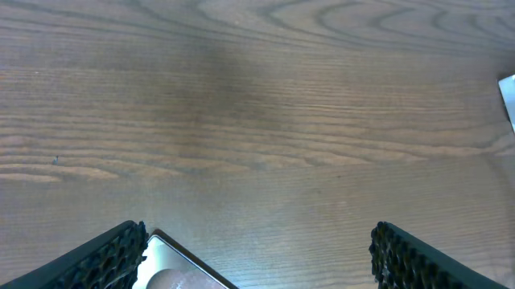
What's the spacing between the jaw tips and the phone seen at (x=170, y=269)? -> approximately 252 millimeters
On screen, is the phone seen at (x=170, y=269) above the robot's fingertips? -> no
